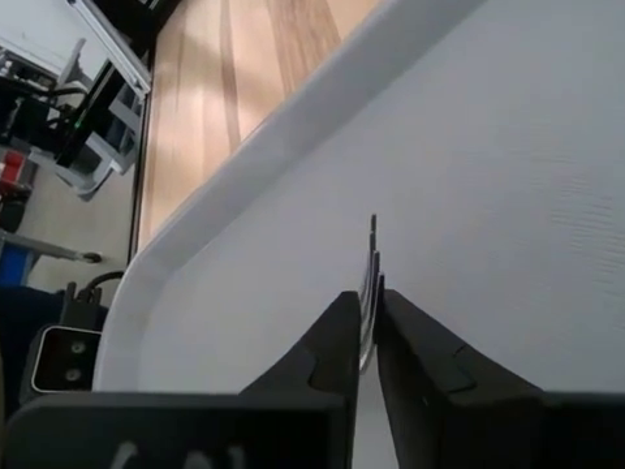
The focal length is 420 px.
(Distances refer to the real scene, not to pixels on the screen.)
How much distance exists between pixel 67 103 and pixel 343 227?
0.64m

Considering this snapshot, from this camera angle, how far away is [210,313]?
23.6 cm

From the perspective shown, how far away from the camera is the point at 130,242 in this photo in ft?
1.20

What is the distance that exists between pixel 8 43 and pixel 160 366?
4259 mm

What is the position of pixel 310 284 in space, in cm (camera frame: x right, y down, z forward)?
(-0.1, 2.2, 18.2)

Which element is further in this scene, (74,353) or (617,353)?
(74,353)

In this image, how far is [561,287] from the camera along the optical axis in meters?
0.11

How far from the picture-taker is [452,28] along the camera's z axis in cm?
16.9

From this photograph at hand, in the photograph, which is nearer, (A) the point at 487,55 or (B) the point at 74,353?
(A) the point at 487,55

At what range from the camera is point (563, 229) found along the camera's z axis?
0.11 m

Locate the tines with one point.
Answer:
[373,266]

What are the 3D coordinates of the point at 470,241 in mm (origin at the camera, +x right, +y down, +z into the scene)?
(51, 2, 133)

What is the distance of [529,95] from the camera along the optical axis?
0.13 metres

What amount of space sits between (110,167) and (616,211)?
203.2 centimetres

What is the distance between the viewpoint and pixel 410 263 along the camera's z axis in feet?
0.48

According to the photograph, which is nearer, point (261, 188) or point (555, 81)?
point (555, 81)

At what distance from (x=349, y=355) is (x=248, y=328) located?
0.461 ft

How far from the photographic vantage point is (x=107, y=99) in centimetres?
62.3
